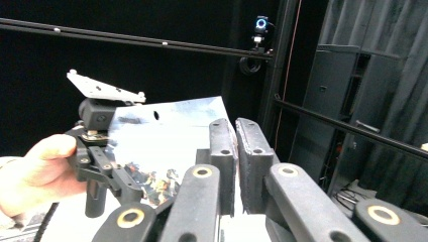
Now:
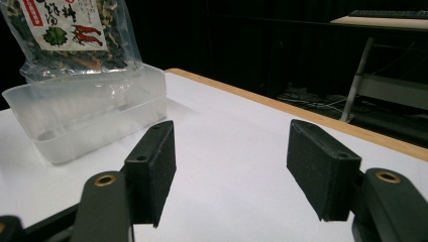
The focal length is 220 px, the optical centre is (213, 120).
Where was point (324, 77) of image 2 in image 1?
[402, 187]
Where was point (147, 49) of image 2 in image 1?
hidden
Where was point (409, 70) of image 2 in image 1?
out of view
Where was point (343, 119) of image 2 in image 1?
out of view
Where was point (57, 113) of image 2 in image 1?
hidden
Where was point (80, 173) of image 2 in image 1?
out of view
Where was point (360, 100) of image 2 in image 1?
out of view
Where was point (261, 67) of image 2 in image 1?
[328, 161]
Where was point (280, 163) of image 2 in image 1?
out of view
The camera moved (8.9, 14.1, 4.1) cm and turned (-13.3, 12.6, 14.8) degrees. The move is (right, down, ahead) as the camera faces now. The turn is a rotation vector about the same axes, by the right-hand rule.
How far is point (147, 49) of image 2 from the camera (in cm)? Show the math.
In image 1: hidden, so can't triangulate
Depth by eye ≈ 137.2 cm
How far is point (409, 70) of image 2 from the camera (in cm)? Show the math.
In image 1: out of view, so can't triangulate
Depth by eye ≈ 146.6 cm
